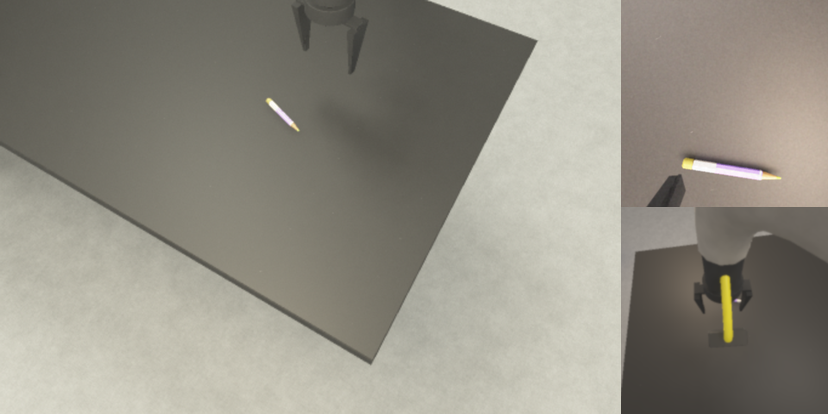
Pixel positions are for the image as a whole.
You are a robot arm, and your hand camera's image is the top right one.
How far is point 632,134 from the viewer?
9.83 inches

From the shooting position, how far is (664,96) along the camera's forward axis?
22.3cm

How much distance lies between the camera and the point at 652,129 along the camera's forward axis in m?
0.243

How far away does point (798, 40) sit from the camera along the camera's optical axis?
0.590 feet

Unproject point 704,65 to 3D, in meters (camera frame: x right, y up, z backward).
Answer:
(-0.015, 0.030, -0.203)

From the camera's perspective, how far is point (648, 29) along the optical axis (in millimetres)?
196

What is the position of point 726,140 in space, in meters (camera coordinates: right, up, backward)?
(0.003, -0.035, -0.238)

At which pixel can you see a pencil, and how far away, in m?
(726, 169), 0.247 m

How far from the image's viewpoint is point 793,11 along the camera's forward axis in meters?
0.171

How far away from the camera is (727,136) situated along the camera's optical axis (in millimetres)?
236

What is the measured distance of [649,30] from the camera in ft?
0.642
